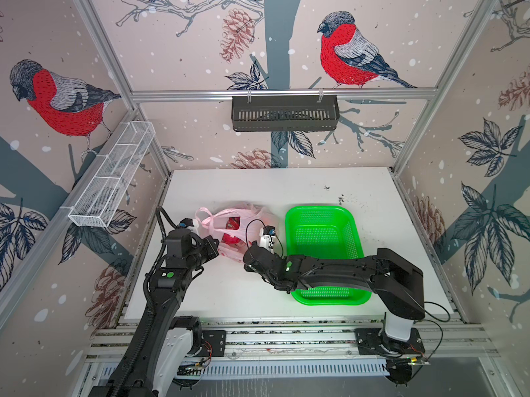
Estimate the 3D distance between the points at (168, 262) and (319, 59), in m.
0.86
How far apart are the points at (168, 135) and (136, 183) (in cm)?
26.6
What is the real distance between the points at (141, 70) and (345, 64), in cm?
77.7
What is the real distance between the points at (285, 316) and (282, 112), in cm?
82.2
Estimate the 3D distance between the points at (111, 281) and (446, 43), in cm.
145.2
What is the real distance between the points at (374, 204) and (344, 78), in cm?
56.5
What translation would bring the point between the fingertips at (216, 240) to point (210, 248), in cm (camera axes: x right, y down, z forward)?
0.4, 0.2, -10.8
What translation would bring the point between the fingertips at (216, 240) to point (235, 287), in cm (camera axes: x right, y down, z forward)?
5.8, 17.6, 4.0
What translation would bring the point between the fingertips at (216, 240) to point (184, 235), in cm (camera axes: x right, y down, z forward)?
-3.8, -5.7, -20.4
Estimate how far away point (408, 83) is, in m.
0.96
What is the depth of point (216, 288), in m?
0.87
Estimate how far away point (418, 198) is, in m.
1.10
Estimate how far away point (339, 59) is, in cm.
90.3
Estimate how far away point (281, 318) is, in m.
0.81
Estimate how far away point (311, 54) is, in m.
0.89
